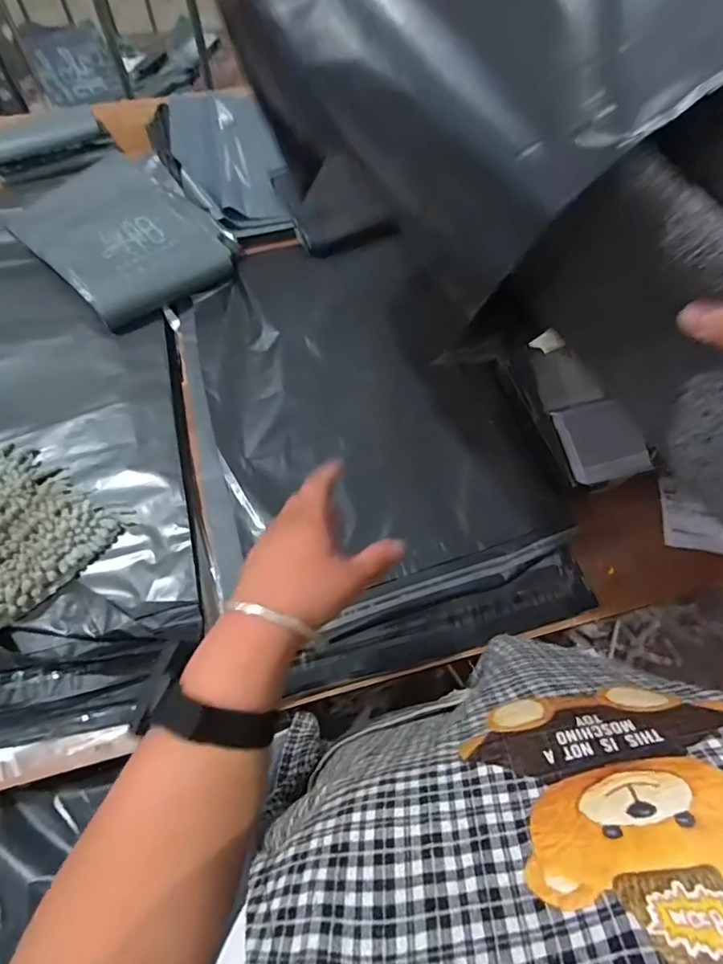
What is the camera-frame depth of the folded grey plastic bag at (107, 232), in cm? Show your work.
Edges: (7, 224), (233, 270)
True size parallel to the image plane ≈ 36.5 cm
Size in the image = √((233 − 7)² + (270 − 224)²) = 231 px
Focal length ≈ 530 px
Depth = focal length × true size ÷ size in the image = 530 × 36.5 ÷ 231 = 83.7 cm
